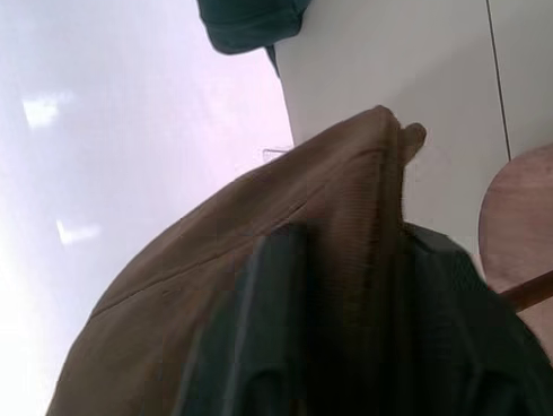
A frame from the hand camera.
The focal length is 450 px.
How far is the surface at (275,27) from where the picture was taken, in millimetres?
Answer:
501 mm from the camera.
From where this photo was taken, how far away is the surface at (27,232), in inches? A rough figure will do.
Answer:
I'd estimate 27 in.
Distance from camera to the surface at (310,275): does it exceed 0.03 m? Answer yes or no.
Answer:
Yes
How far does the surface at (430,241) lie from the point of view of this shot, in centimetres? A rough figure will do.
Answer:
It's about 8 cm away.
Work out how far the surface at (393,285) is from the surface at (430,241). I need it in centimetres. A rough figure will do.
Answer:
Somewhere around 1 cm.
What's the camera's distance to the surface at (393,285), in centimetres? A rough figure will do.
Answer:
The surface at (393,285) sits about 8 cm away.
